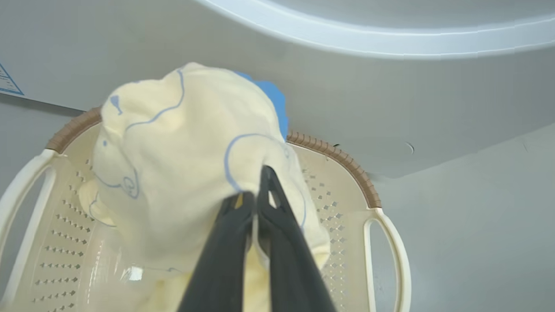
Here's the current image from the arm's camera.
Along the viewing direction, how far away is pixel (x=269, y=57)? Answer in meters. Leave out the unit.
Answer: 0.231
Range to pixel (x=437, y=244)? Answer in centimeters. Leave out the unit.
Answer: 53.7
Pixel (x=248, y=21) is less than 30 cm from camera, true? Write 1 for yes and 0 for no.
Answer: 1
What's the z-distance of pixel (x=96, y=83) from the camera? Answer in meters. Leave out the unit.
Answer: 0.267
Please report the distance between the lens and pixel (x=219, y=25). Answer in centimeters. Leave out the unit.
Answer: 20.3
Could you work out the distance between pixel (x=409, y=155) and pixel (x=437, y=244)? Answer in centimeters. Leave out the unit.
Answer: 25.0
